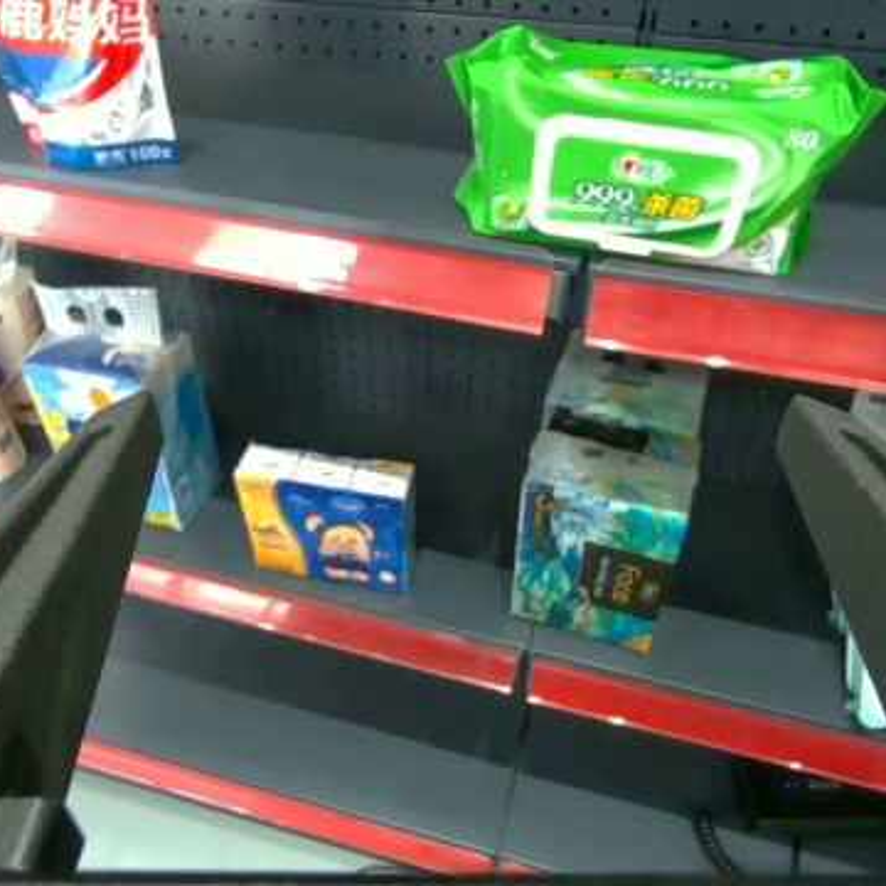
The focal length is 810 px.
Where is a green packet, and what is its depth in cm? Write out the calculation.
Location: (658, 151)
Edge pixels: (474, 132), (831, 168)
Span in the image = √((831 − 474)² + (168 − 132)²) = 359 px
True span ≈ 18.9 cm
Distance from the camera = focal length × true span / span in the image = 810 × 18.9 / 359 = 42.6 cm
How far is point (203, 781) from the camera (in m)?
0.968
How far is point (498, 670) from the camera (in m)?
0.737
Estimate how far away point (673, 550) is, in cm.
63.4
